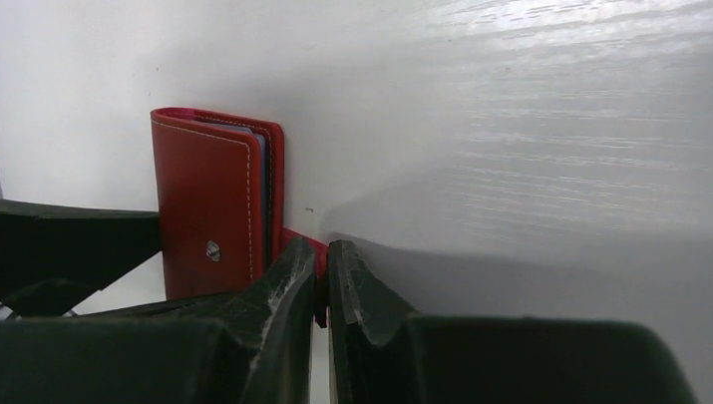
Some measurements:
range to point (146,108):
0.228 m
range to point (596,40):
0.094 m
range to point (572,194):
0.104 m
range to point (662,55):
0.088 m
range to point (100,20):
0.242 m
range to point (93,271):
0.198 m
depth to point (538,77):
0.103 m
